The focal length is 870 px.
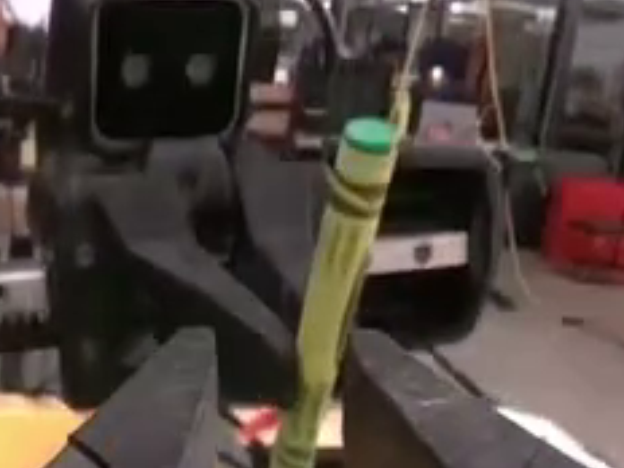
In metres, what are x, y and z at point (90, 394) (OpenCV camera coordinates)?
(-0.054, 0.039, 0.209)

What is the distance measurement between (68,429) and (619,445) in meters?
2.845

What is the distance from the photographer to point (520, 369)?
365.6 cm

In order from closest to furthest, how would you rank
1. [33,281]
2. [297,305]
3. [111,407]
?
1. [111,407]
2. [297,305]
3. [33,281]

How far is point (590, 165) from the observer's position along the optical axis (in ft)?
17.411

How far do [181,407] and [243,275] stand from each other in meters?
0.129

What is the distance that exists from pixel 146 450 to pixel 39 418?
0.452 m

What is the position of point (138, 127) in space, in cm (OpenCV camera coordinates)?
(-4.8, -2.9, 23.6)

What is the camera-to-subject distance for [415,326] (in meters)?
0.265

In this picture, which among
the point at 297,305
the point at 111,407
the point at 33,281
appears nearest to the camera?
the point at 111,407

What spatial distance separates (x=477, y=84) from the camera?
17.069ft

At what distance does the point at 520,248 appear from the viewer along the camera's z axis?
551.5 centimetres

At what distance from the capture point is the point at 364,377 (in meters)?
0.095

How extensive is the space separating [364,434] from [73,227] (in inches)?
4.98

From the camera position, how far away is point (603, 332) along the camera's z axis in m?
4.348

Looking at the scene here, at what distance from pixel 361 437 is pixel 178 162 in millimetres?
151

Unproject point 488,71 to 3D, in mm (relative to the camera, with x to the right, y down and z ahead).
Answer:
(997, -940, 5179)

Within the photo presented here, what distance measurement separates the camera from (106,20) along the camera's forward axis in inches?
8.70

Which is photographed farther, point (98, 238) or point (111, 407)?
point (98, 238)

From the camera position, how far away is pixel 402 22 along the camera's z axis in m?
5.086

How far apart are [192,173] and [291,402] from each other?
0.091 meters

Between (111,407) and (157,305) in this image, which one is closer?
(111,407)

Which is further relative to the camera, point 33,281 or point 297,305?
point 33,281
